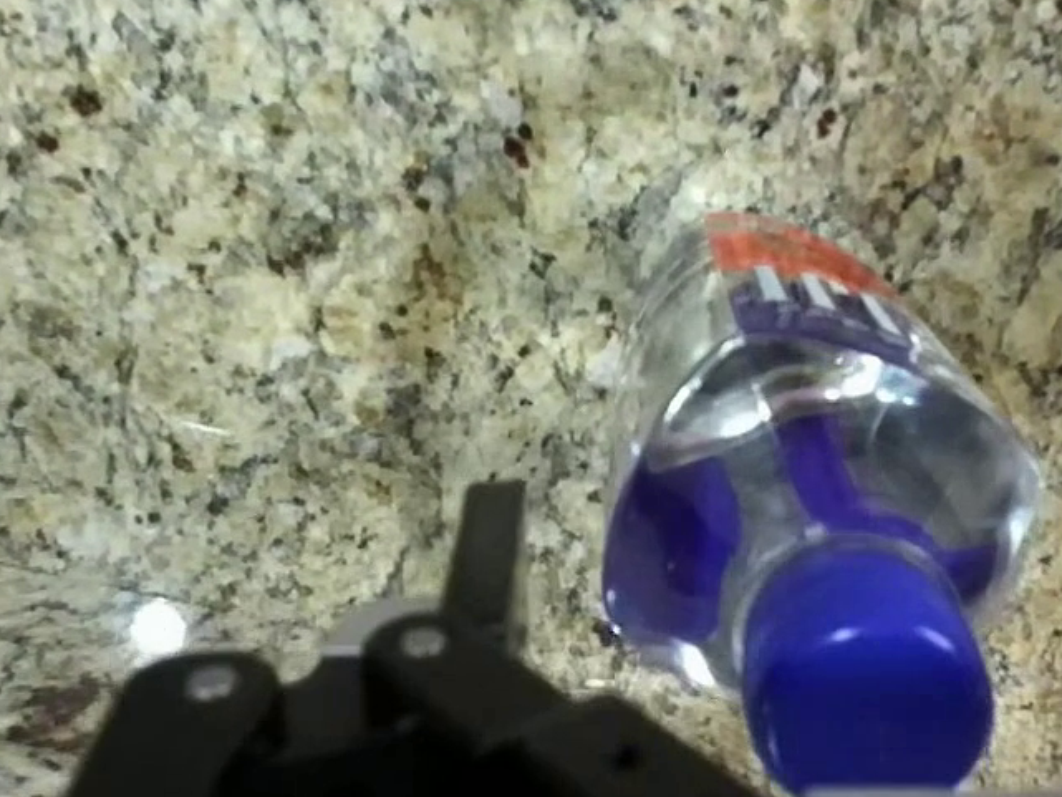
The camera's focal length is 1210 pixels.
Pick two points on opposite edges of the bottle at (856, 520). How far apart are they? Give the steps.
Physical span ≈ 6.2 cm
Edges: (613, 471), (1018, 553)
Span in pixels = sqrt((1018 - 613)^2 + (553 - 471)^2) = 413 px
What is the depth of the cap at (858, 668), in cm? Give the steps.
Physical span ≈ 2.8 cm
Edges: (742, 672), (982, 664)
Span in pixels = sqrt((982 - 742)^2 + (672 - 664)^2) = 240 px
Depth = focal length * physical span / span in pixels = 1210 * 2.8 / 240 = 14.1 cm
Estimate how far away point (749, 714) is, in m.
0.15
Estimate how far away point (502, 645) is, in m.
0.12
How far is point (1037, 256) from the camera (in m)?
0.31
